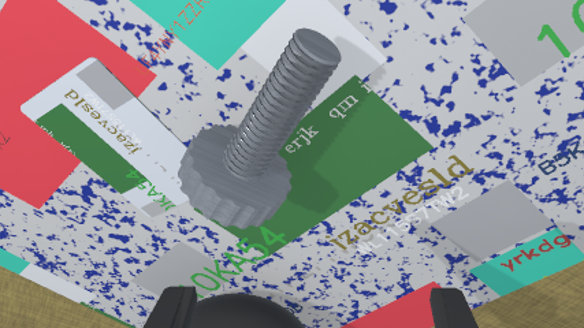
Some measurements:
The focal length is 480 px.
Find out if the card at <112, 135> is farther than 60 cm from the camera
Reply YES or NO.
NO
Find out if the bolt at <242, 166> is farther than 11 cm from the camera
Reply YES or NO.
YES
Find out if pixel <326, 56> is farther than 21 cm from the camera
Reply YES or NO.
NO
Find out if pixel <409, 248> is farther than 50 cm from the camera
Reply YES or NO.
NO
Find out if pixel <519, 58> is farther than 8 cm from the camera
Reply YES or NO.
YES
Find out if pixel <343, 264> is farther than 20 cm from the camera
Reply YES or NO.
YES
